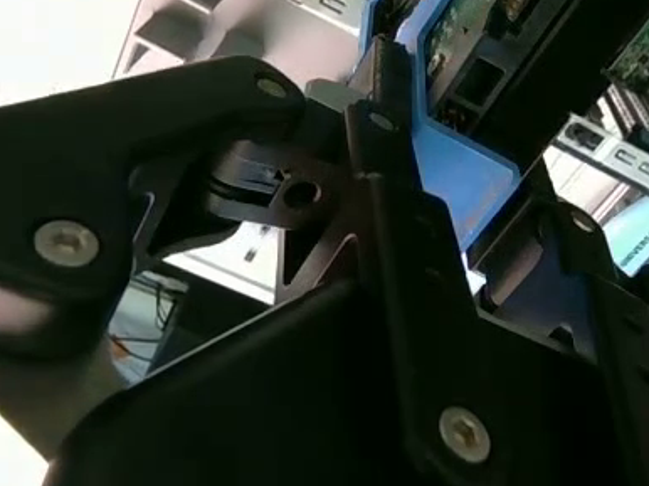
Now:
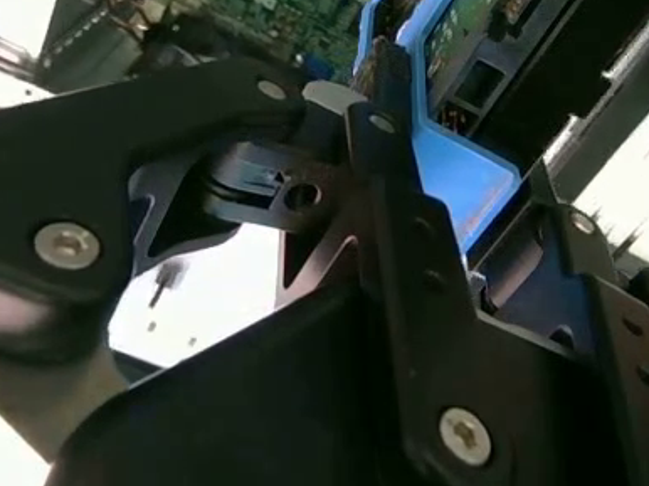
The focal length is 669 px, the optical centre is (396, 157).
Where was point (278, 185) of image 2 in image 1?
moved
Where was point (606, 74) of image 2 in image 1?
moved
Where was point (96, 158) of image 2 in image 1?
on the gripper
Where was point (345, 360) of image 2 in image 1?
on the gripper
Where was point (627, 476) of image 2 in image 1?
on the gripper
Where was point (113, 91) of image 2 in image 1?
on the gripper
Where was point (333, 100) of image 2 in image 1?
moved
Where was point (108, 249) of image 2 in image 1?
on the gripper
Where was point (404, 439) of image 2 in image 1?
on the gripper
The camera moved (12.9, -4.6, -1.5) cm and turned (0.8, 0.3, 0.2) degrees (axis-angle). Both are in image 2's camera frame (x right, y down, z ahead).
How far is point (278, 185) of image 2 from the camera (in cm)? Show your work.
Match in image 1: it moved, so can't triangulate
Estimated depth ≈ 10.9 cm
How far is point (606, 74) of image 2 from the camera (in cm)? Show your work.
Match in image 1: it moved, so can't triangulate
Estimated depth ≈ 13.7 cm
